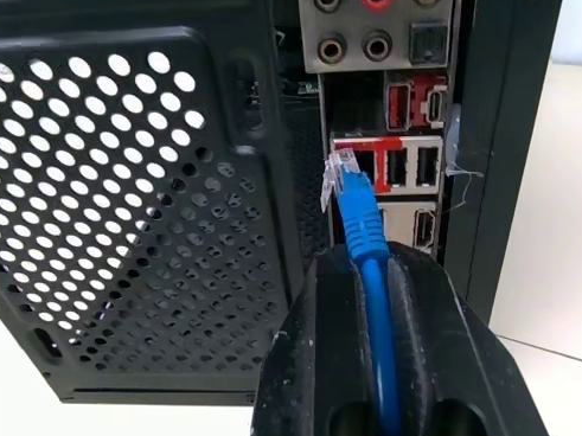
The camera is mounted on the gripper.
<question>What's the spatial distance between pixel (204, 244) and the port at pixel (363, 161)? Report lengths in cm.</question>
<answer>About 5.7 cm</answer>
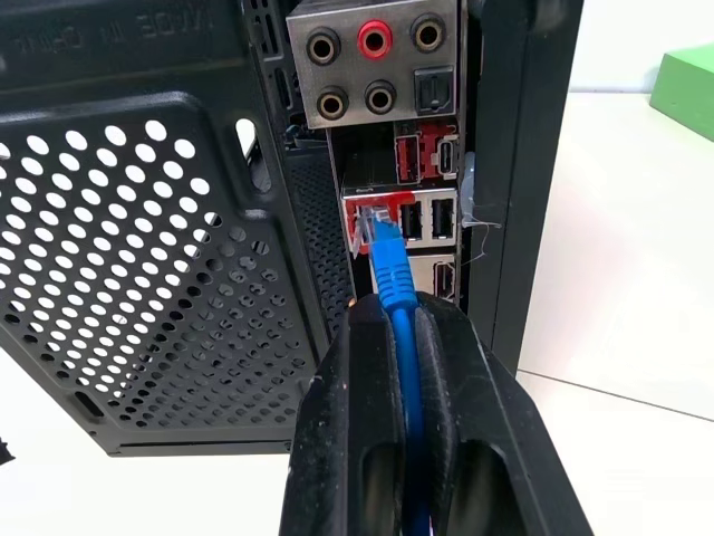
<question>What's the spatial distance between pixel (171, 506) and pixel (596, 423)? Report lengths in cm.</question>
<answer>About 19.3 cm</answer>
